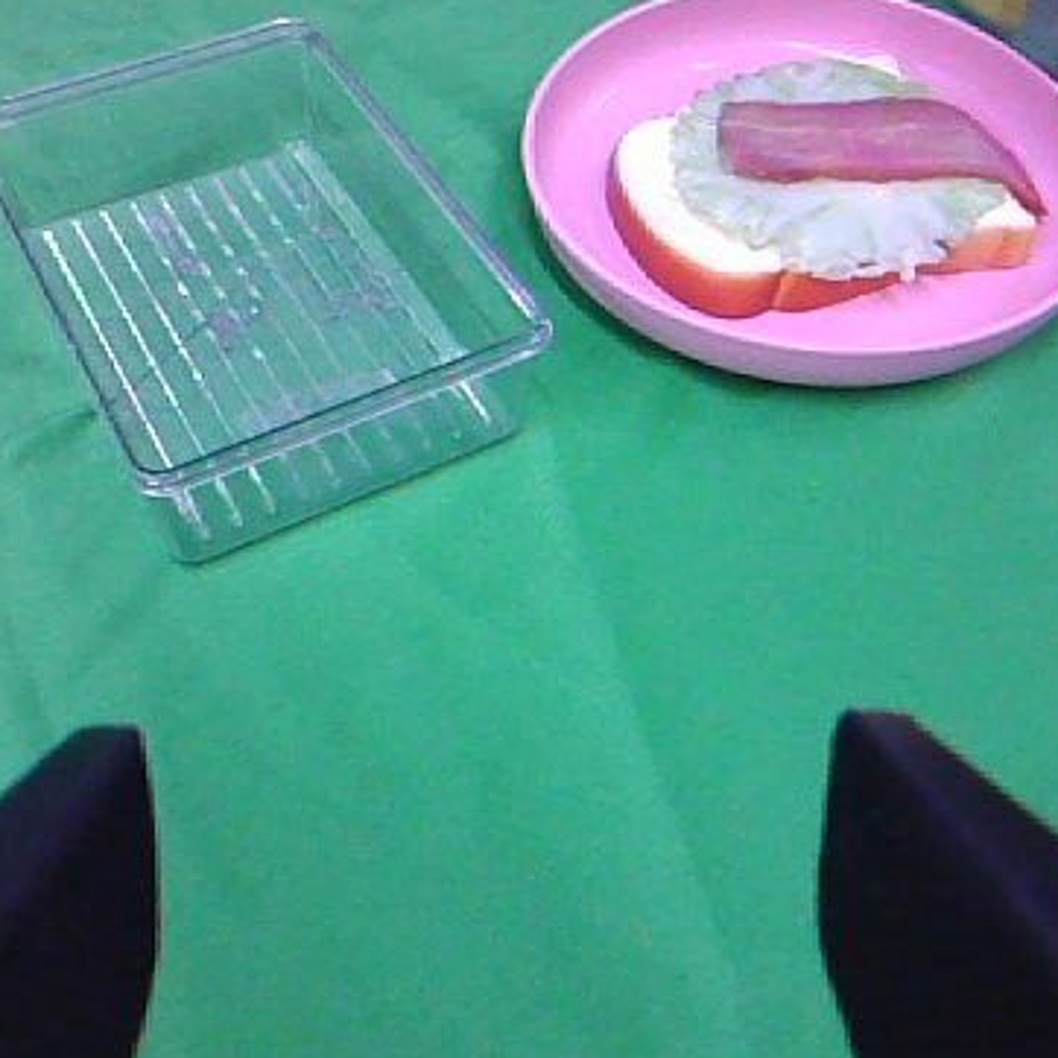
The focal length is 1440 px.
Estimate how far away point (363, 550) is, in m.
0.44
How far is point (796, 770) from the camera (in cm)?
39.7
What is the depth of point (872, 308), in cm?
50.7
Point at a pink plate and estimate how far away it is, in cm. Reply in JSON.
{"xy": [647, 59], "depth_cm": 58.1}
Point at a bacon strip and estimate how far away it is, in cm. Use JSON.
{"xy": [887, 138], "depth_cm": 52.6}
